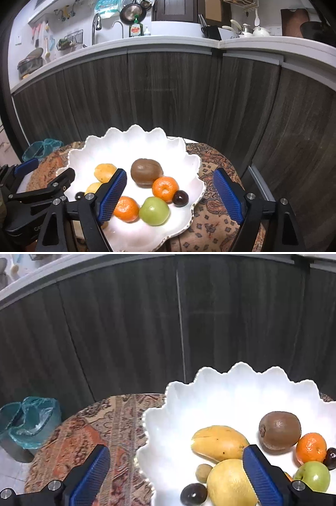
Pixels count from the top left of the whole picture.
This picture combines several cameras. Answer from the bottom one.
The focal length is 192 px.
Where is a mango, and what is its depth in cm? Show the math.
Position in the image: (218, 443)
Endpoints: (212, 460), (226, 426)
Size in pixels = sqrt((226 - 212)^2 + (460 - 426)^2) = 37 px
Actual size: about 4.6 cm
Distance = focal length * actual size / size in pixels = 192 * 4.6 / 37 = 23.9 cm
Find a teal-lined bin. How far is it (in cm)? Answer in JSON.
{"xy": [22, 425], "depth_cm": 67.3}
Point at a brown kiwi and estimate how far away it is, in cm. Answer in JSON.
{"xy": [280, 431], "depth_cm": 21.0}
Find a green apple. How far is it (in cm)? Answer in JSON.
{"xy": [313, 476], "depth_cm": 15.6}
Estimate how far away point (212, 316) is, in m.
0.581
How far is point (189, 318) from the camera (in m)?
0.583
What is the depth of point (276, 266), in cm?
45.4
